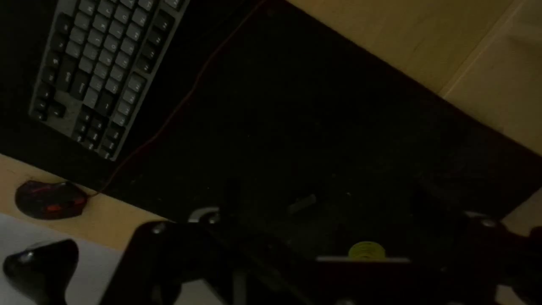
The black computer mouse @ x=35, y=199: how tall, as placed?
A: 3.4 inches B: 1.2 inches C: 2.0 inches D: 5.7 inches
B

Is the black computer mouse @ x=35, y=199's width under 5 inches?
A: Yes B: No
A

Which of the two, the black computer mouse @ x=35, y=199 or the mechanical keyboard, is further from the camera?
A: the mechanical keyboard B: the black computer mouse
B

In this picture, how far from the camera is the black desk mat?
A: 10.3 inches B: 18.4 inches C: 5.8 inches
B

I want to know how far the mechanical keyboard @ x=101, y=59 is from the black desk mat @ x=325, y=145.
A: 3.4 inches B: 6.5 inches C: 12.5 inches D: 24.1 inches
C

